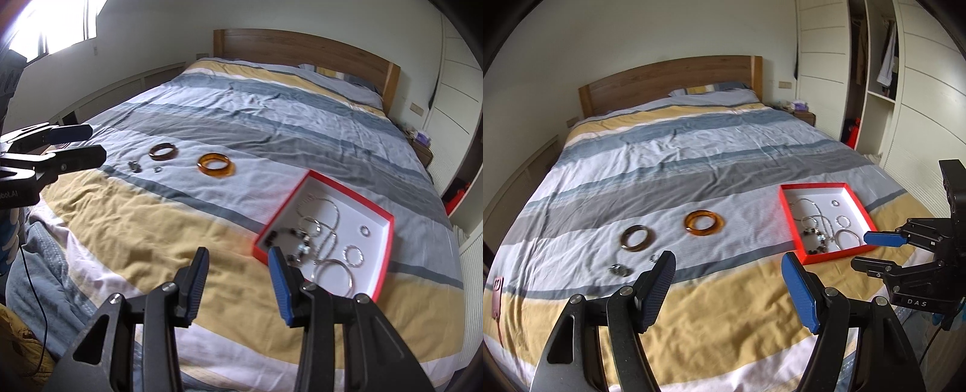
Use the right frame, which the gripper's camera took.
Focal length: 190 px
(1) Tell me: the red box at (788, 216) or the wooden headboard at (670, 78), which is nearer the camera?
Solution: the red box
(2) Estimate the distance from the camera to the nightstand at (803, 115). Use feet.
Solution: 5.4 ft
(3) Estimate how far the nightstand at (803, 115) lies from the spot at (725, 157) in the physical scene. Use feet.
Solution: 4.8 ft
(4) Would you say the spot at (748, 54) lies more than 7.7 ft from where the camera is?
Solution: no
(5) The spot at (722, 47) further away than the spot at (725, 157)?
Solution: yes
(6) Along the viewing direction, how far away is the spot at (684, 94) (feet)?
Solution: 4.7 ft
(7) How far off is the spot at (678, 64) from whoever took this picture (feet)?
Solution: 4.3 ft
